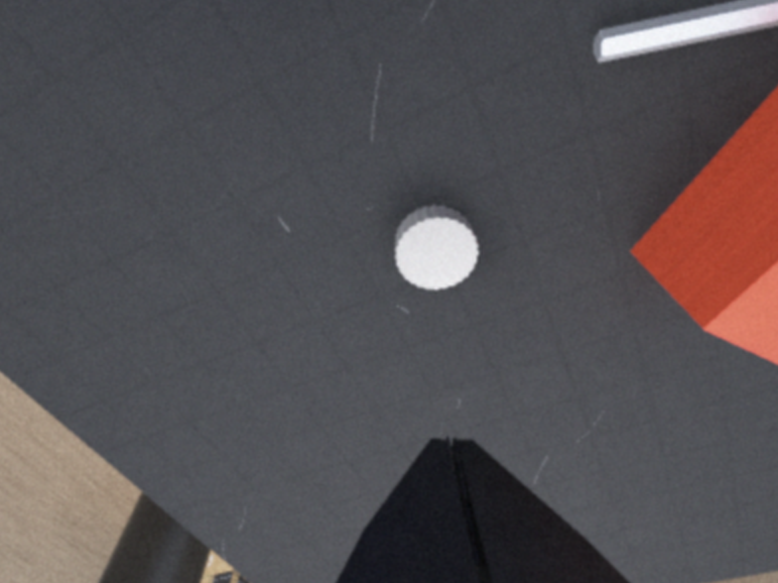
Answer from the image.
> what's the side-to-side gap from the fingers to the driver bit
Measure in cm. Reply in plain English.
The side-to-side move that centers the gripper on the driver bit is 7.8 cm to the right.
> Which is nearer to the fingertips of the gripper, the cap or the point at (719, 6)? Reply in plain English.
Between the cap and the point at (719, 6), the closer to the fingers is the cap.
> How deep is the driver bit relative to the fingertips, in the gripper's pointing direction in cm? Reply in plain English.
The remaining forward travel before the fingers are even with the driver bit is 8.7 cm.
